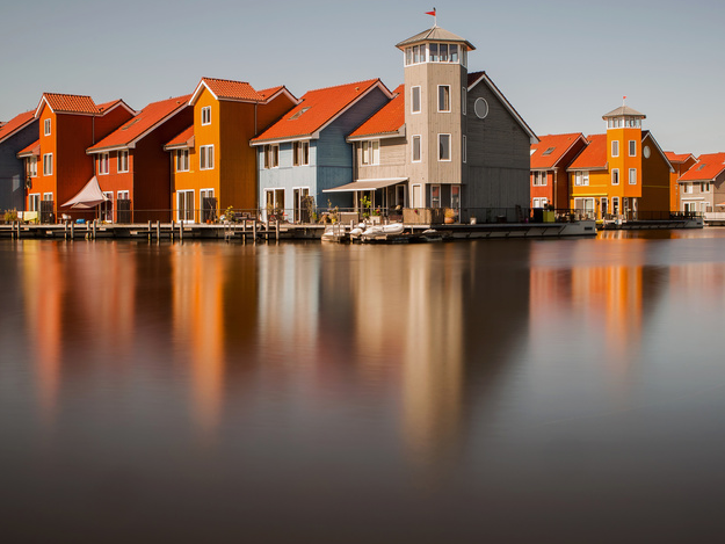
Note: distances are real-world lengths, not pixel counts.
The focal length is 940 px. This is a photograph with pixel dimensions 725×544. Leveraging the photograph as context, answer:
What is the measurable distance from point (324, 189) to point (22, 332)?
1709 inches

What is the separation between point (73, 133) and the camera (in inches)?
2761

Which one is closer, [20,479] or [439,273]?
[20,479]

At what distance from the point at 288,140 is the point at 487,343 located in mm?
46903

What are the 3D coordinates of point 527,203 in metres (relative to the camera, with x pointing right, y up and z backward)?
(10.81, 4.49, -61.71)

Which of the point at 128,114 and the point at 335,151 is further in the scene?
the point at 128,114

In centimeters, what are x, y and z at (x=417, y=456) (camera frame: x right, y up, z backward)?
(41, -139, -710)

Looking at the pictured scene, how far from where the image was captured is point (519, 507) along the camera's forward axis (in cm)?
589

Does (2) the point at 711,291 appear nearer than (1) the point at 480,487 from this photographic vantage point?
No

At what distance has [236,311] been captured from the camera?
58.0ft

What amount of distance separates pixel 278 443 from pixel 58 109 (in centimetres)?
6716

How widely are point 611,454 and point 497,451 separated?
0.87 metres

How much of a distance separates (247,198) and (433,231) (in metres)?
15.1

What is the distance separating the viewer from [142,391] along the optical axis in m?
9.85

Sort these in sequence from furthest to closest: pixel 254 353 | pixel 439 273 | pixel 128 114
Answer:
pixel 128 114 → pixel 439 273 → pixel 254 353

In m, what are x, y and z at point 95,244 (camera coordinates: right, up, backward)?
(-15.19, 1.59, -53.91)

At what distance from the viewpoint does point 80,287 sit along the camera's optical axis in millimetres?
23620

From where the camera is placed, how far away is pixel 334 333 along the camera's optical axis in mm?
14390

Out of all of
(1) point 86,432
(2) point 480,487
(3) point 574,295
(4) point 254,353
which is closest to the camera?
(2) point 480,487

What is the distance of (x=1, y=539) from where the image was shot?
5.41 meters

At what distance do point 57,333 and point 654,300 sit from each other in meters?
11.8

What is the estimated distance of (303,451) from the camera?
7.27 metres

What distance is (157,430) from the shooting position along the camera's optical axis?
8.03 metres
